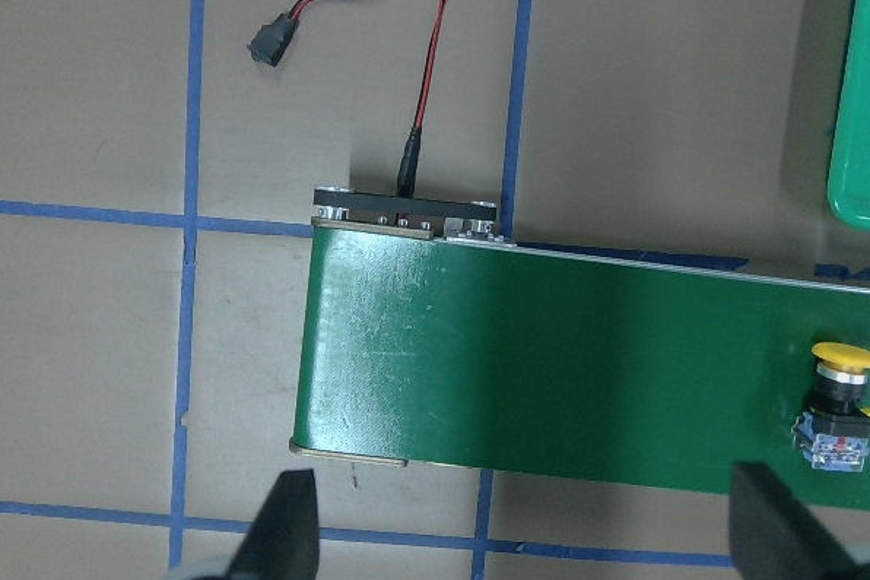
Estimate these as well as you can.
forward distance from the gripper tips along the gripper's pointing direction to the yellow-capped button at (845, 358): 27.1 centimeters
L/R of the yellow-capped button at (845, 358) w.r.t. gripper: Right
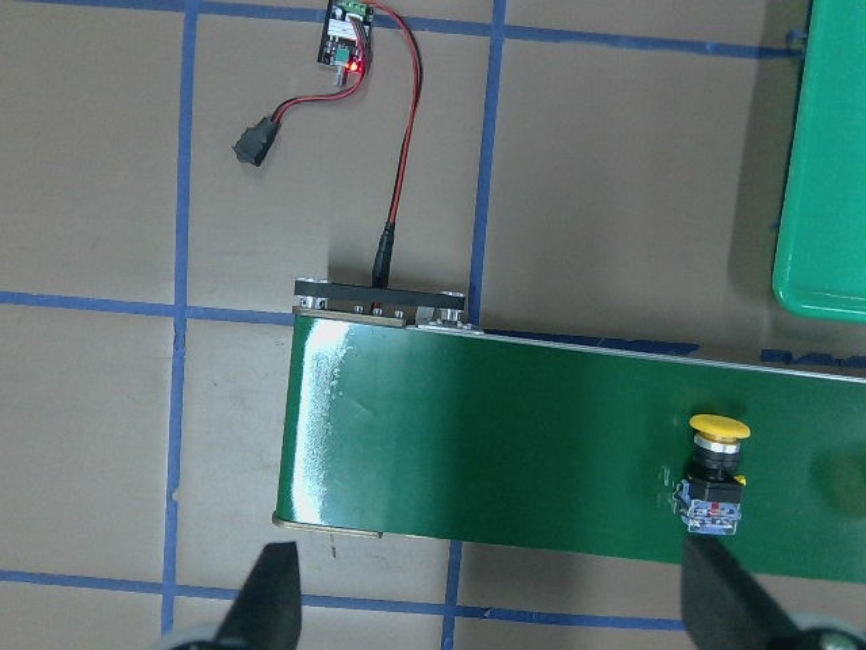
forward distance from the gripper tips along the gripper's pointing direction to the yellow-capped button at (723, 429): 26.9 centimeters
L/R of the yellow-capped button at (723, 429) w.r.t. gripper: Right
